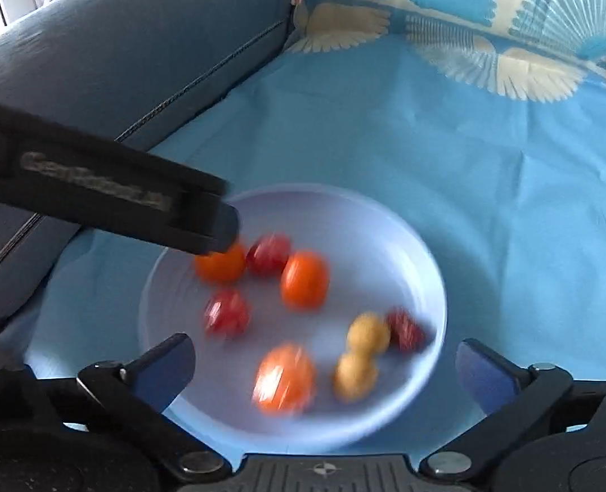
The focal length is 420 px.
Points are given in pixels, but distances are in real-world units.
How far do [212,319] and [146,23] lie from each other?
30.1 cm

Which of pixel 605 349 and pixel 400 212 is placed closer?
pixel 605 349

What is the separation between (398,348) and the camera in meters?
0.247

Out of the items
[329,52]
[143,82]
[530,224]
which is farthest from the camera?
[329,52]

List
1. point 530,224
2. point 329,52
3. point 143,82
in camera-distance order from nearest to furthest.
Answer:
point 530,224
point 143,82
point 329,52

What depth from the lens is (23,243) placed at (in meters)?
0.275

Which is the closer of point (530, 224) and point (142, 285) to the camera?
point (142, 285)

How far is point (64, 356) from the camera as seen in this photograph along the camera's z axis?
0.799 feet

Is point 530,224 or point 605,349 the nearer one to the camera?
point 605,349

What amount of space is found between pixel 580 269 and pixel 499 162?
134mm

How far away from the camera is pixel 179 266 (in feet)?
0.934

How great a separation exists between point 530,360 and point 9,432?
0.280 meters

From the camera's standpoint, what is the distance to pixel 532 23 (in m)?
0.444

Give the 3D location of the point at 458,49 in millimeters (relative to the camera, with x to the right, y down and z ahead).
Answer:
(211, -272, 507)

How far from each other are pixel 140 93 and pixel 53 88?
9.4cm

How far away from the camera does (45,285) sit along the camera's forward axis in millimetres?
286

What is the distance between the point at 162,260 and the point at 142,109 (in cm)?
17.9

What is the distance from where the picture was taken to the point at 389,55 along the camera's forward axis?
508 mm

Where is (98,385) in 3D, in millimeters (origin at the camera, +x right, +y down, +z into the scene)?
(-44, 30, 80)

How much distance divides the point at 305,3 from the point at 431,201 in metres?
0.404

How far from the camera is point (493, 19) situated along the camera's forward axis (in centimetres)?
46.9

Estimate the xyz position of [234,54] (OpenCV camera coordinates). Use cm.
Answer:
(-8.6, -23.2, 47.2)

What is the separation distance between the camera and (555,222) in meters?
0.319
